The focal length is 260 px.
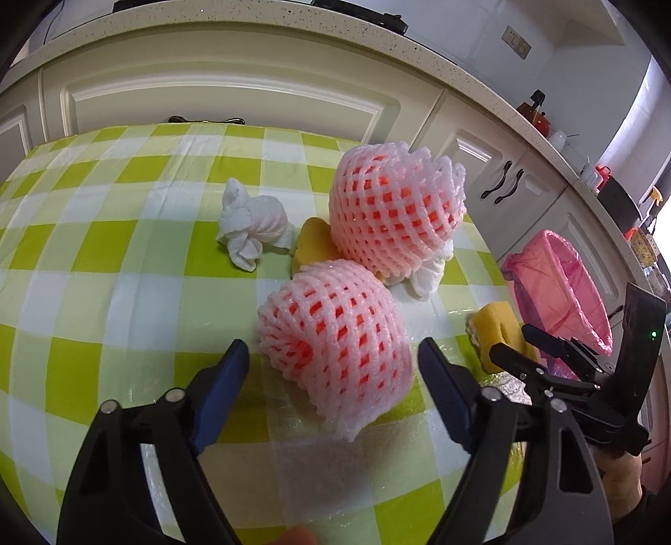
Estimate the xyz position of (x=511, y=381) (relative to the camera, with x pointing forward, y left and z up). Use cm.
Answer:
(20.7, -18.5, -11.0)

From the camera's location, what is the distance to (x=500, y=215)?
631 mm

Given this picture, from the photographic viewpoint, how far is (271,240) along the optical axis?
0.184m

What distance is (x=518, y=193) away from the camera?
56.4 cm

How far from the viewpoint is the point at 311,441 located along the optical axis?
133 millimetres

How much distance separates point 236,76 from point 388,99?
0.243 meters

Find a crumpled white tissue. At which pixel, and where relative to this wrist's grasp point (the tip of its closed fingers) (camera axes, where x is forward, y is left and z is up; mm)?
[251,226], offset (30, 54, 67)

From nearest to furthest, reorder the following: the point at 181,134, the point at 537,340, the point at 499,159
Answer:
the point at 537,340 → the point at 181,134 → the point at 499,159

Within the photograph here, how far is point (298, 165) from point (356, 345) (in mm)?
251

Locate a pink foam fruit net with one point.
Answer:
(335, 335)

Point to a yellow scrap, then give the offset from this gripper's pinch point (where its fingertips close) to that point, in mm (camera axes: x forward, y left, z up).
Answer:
(315,243), offset (52, 13, 58)

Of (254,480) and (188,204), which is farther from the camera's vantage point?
(188,204)

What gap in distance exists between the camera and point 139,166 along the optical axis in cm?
21.2

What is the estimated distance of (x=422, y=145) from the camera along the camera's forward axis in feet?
1.404

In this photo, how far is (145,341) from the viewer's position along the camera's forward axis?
0.427ft

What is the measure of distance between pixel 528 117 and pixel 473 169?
0.556m

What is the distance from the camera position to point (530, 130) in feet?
1.181

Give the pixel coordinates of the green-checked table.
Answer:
[105, 251]

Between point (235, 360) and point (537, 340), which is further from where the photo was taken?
point (537, 340)

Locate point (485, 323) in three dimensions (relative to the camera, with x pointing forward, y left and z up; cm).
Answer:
(20.5, -13.8, -4.3)

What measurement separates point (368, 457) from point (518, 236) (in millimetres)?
896
